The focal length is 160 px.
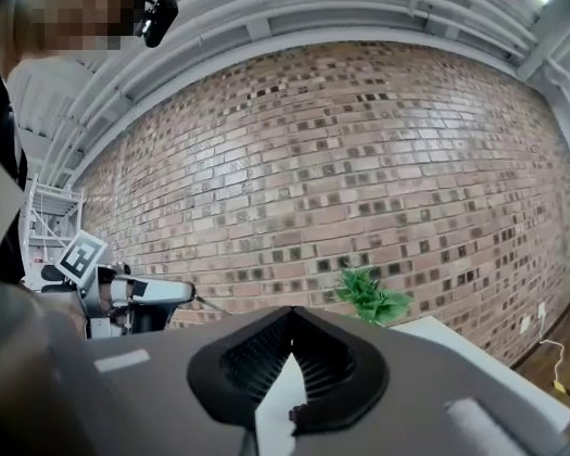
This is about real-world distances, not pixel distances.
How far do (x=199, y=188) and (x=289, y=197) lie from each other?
447mm

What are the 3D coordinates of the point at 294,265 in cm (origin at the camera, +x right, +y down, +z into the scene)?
(3.6, 14.2, 61.3)

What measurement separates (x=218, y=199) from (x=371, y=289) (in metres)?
0.69

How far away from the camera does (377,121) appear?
0.60m

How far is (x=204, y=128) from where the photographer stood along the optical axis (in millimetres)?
782

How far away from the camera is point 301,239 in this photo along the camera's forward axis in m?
0.62

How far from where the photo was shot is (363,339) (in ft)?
0.21

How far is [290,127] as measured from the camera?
0.67 m

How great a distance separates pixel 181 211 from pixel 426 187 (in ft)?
3.64

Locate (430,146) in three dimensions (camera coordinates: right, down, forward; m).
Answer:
(0.641, -0.367, 0.535)

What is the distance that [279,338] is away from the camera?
0.293 ft

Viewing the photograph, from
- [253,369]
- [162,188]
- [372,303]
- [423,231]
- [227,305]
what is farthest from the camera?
[162,188]

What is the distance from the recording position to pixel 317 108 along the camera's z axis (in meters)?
0.66

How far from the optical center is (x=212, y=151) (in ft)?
2.46

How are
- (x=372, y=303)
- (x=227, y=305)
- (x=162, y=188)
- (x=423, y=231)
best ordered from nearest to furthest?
(x=372, y=303) < (x=423, y=231) < (x=227, y=305) < (x=162, y=188)

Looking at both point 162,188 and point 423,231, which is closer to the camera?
point 423,231

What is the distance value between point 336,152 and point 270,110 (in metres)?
0.40

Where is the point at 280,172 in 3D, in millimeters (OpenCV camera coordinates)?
(-19, -231, 661)

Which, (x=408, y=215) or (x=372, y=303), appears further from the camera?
(x=408, y=215)

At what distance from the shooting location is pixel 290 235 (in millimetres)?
627

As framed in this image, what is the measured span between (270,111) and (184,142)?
1.711 feet

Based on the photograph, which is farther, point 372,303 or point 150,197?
point 150,197

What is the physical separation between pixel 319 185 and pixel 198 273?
655 mm
